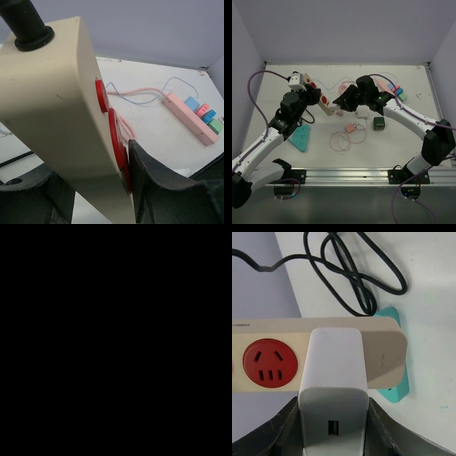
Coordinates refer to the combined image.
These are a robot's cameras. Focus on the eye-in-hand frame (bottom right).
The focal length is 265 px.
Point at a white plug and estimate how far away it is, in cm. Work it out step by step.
Position in the image: (332, 380)
Opposite edges: (298, 395), (367, 395)
Apparent span = 367 − 298 = 69 px
Actual span ≈ 3.0 cm
Distance = focal length × actual span ÷ apparent span = 265 × 3.0 ÷ 69 = 11.5 cm
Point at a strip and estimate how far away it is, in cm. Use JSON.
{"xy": [251, 326], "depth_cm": 17.2}
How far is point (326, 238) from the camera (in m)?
0.407
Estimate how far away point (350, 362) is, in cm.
12.9
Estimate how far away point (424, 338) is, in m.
0.353
